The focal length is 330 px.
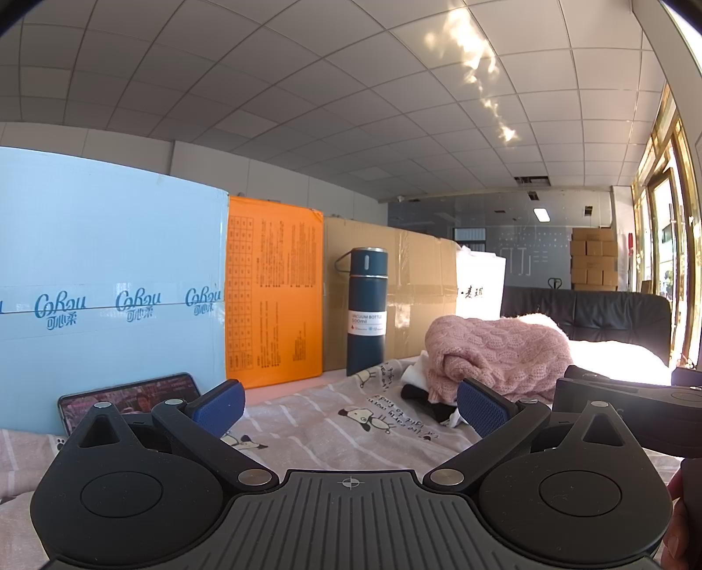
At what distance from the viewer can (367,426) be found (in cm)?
30.5

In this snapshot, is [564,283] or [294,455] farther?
[564,283]

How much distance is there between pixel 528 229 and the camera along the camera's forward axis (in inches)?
196.44

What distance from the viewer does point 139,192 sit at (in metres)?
0.258

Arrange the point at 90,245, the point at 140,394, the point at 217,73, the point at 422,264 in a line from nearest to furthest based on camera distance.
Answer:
the point at 90,245
the point at 140,394
the point at 422,264
the point at 217,73

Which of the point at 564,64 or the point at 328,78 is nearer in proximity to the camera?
the point at 564,64

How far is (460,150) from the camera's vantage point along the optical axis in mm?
3571

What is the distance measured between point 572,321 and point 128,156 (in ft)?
14.343

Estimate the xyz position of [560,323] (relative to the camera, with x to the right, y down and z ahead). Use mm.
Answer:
(1162, 125, 1570)

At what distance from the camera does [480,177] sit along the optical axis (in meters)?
4.410

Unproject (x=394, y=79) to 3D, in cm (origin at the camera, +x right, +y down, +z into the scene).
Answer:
(34.1, -184.0, 225.7)

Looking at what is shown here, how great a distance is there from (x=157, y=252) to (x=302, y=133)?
3636 millimetres

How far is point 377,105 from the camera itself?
8.964ft

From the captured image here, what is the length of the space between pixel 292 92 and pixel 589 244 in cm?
362.2

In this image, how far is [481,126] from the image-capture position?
2899mm

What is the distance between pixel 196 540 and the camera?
0.039 meters

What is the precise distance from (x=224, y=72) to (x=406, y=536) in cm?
295.5

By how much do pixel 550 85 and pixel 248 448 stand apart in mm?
3041

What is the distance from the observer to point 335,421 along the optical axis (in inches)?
12.05

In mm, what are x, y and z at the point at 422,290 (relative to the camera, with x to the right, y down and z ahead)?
(153, -23, 711)

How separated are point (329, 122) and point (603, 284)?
3.604m

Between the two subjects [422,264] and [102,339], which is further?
[422,264]

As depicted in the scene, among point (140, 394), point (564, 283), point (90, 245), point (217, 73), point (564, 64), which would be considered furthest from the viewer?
point (564, 283)
